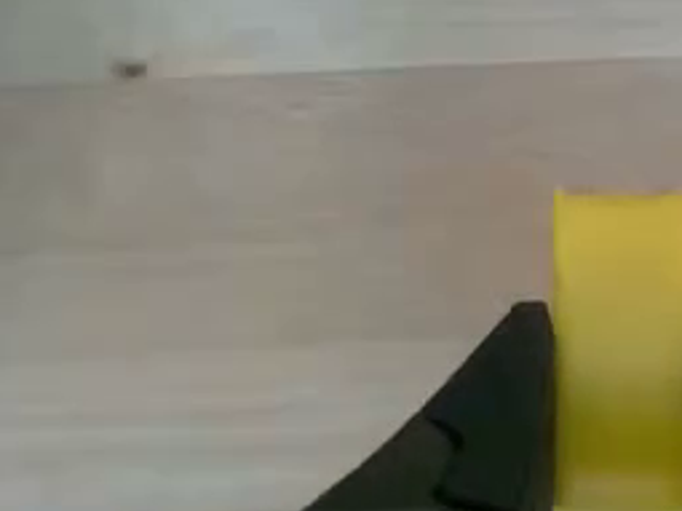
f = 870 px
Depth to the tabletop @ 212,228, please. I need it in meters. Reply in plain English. That's 0.153 meters.
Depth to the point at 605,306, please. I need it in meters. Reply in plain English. That's 0.096 meters.
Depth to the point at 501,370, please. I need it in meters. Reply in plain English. That's 0.084 meters.
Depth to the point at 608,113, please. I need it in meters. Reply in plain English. That's 0.139 meters.
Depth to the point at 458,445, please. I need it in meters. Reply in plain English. That's 0.070 meters.
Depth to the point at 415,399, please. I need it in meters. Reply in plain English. That's 0.154 meters.
